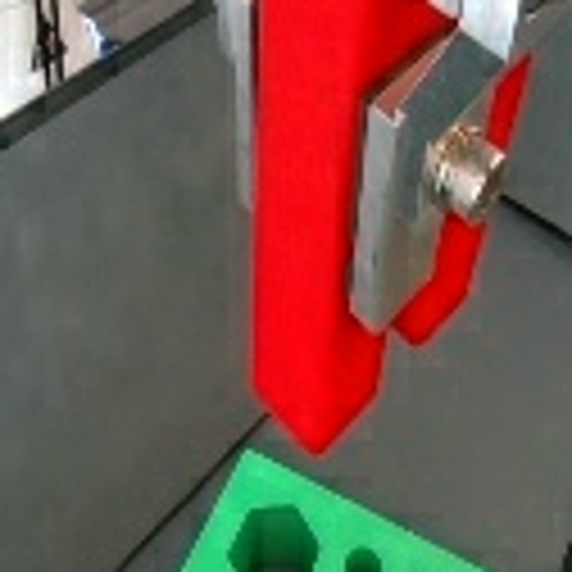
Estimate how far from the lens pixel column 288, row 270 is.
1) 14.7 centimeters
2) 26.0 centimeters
1
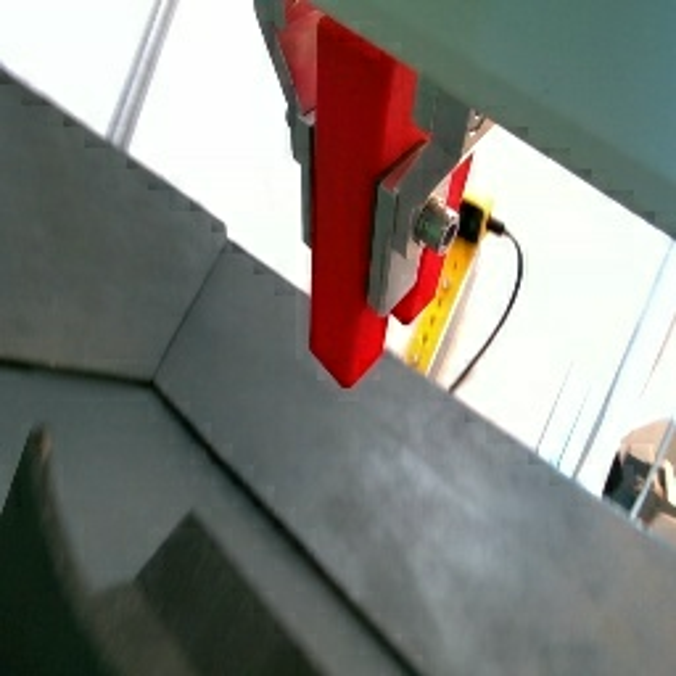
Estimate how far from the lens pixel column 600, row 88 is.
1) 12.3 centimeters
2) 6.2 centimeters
2
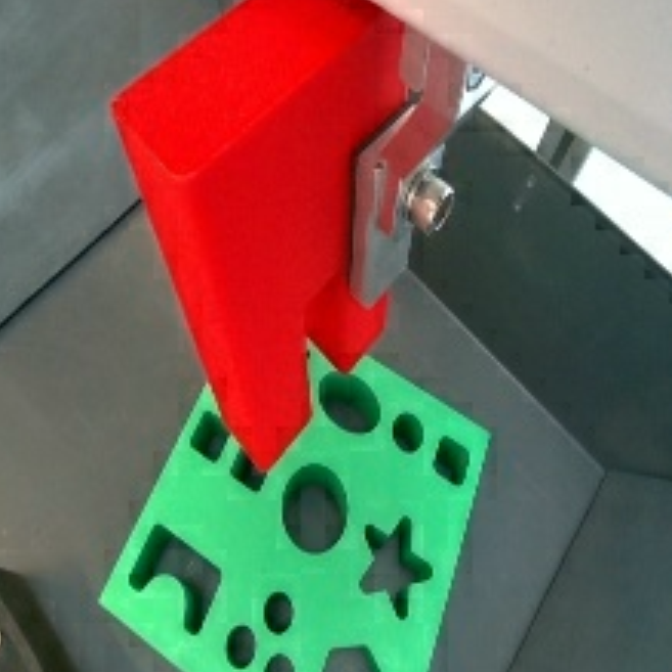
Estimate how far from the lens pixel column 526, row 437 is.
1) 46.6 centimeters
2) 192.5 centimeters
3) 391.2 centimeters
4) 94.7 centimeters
1
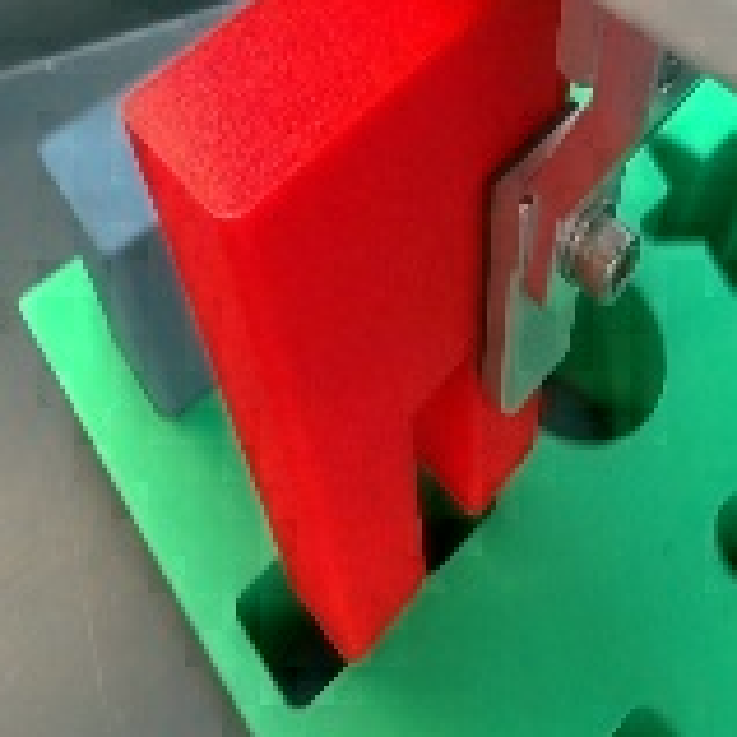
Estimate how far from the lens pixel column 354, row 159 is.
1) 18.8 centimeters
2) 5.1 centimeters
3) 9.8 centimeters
3
